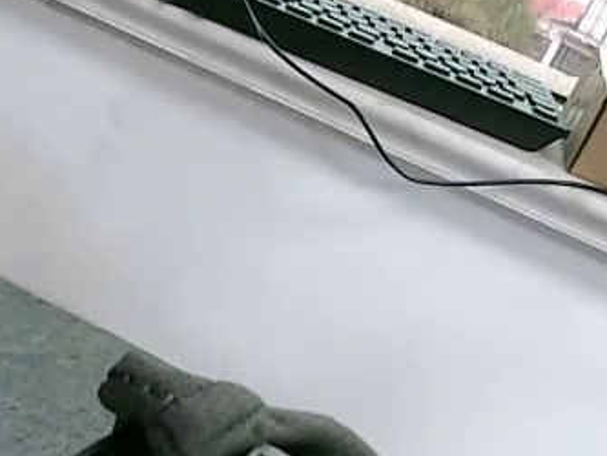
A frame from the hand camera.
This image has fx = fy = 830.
Looking at this photo, what's the depth of pixel <445, 409>? Roughly is fine. Spell it out. -> Fifty-eight centimetres
How much depth separates pixel <352, 70> from pixel <79, 236>? Roughly is fine. Spell it out. -> Nine centimetres
the depth at pixel <276, 97>? Roughly is fine. Spell it out. -> Fifty-three centimetres
